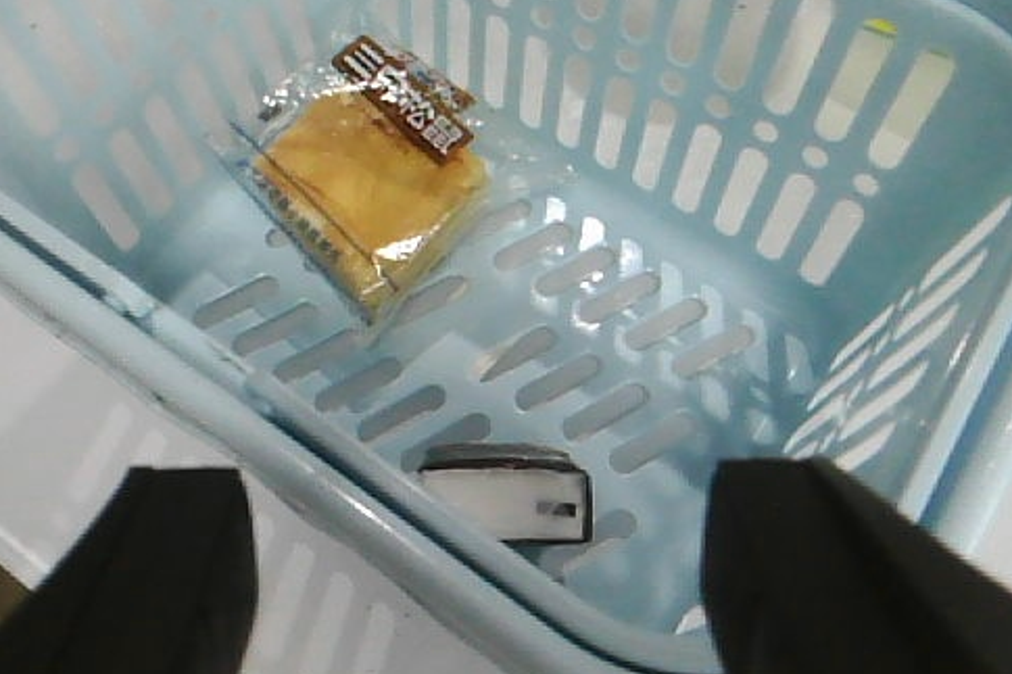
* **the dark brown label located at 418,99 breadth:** 2.5 centimeters
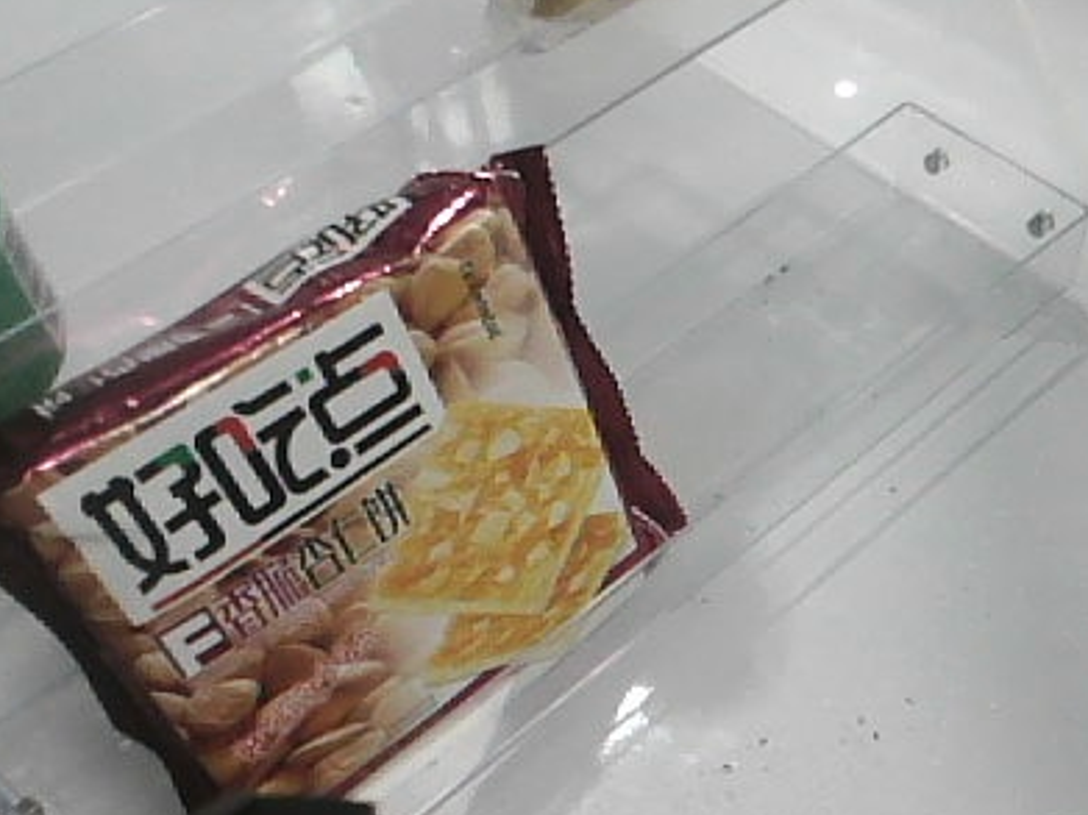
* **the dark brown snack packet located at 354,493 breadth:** 13.7 centimeters
